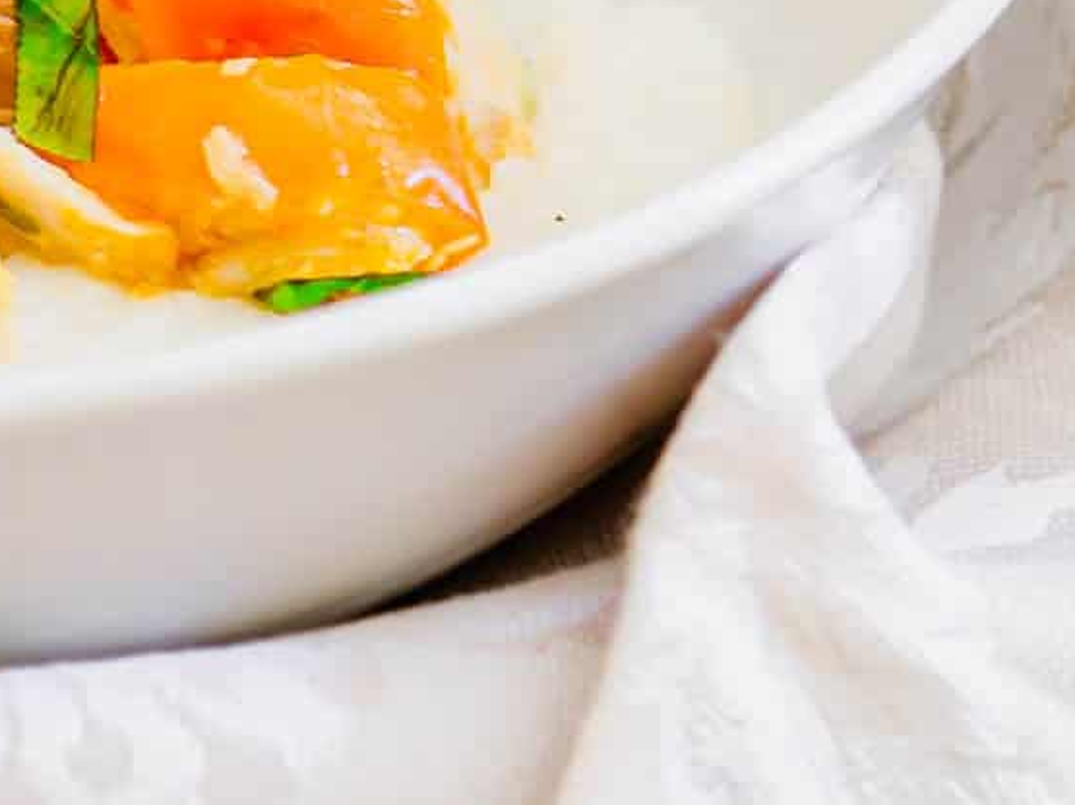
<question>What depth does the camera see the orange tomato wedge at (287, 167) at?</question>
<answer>The distance from the camera to the orange tomato wedge at (287, 167) is 309 millimetres.</answer>
